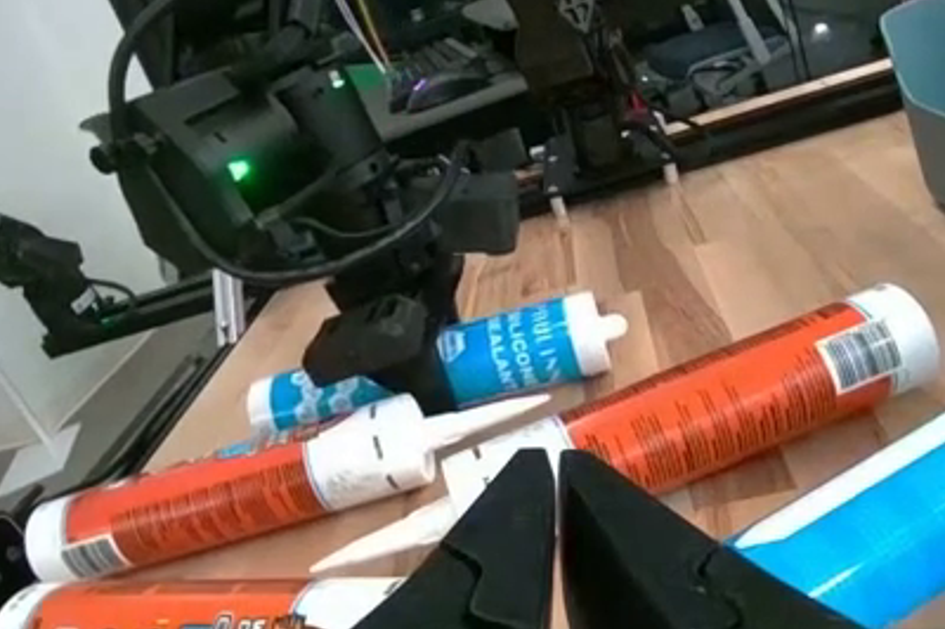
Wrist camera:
1. To move the orange-labelled sealant tube at (86, 613) toward the frame edge it is already nearest, should the wrist yaw right or left?
Options: left | right
right
2. Suppose someone nudged the orange-and-white tube at (154, 519) farther from the gripper. In the camera's view, would it shift left or right?
Options: left | right
left
